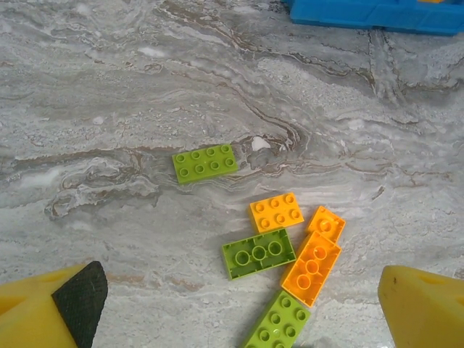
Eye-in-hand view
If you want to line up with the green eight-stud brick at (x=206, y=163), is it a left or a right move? Left.
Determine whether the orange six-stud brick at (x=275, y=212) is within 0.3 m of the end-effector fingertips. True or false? True.
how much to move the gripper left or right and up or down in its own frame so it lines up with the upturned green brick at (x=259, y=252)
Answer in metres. Right: 0.019 m and down: 0.109 m.
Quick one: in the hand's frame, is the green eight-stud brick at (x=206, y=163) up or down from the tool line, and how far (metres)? Down: 0.046 m.
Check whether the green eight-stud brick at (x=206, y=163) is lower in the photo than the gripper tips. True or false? False.
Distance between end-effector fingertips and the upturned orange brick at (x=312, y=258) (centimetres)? Approx. 19.5 cm.
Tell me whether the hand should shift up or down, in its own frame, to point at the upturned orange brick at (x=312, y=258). Down.
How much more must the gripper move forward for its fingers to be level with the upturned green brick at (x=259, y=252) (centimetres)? Approx. 14.0 cm.
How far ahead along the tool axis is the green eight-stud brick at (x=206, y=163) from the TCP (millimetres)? Approx. 204 mm.
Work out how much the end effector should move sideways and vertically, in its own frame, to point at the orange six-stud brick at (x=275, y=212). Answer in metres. Right: 0.036 m and down: 0.082 m.
